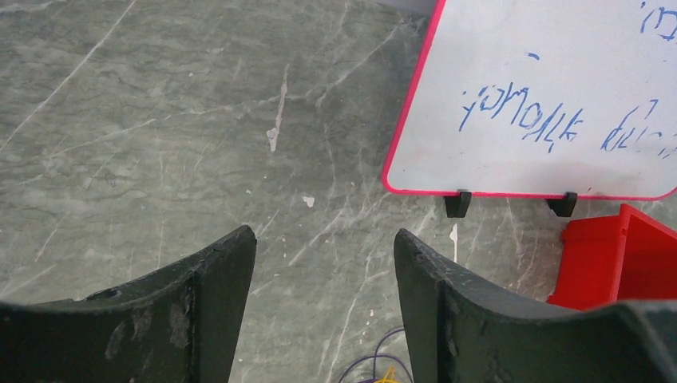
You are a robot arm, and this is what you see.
Between point [370, 81] and point [289, 43], how far is it, in centimeters?
=> ~10 centimeters.
how far point [214, 175] from point [302, 298]
Give it in centimeters.
=> ~15 centimeters.
Does point [370, 81] lie farther from the camera than point [214, 175]? Answer yes or no.
=> Yes.
Tell me if point [405, 211] is nearer to the camera than 18 centimeters. Answer yes or no.
=> No.
How much distance separates the camera from point [289, 43], in centimeters?
=> ~39 centimeters.
How far into the scene is point [294, 175], counting from the camera, in centimeters?
=> ~37 centimeters.
In the actual world, point [151, 225] is how far from point [294, 175], in centimeters?
=> ~15 centimeters.
